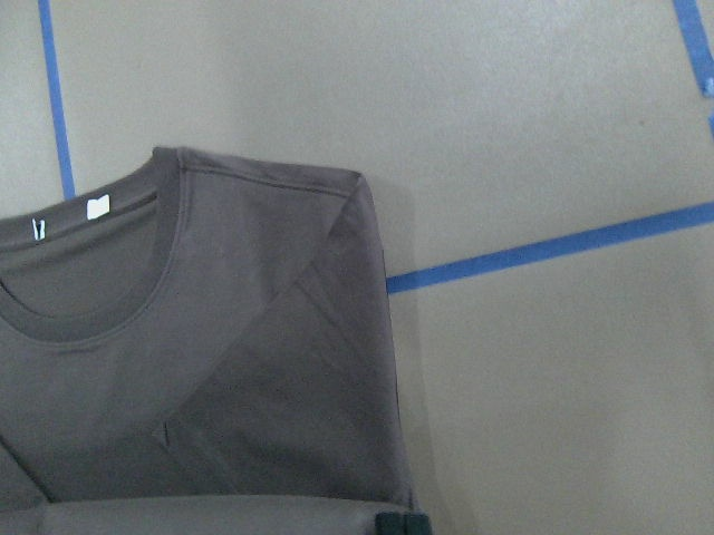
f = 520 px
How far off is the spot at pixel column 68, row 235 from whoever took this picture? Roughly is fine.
about 0.37 metres
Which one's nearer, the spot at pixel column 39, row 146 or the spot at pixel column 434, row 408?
the spot at pixel column 434, row 408
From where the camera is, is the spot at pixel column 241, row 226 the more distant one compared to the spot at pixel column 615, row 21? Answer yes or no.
yes
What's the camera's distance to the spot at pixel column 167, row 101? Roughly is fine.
about 0.35 metres
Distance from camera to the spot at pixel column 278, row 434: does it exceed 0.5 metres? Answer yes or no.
no
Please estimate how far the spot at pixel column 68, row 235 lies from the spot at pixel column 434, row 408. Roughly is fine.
about 0.28 metres
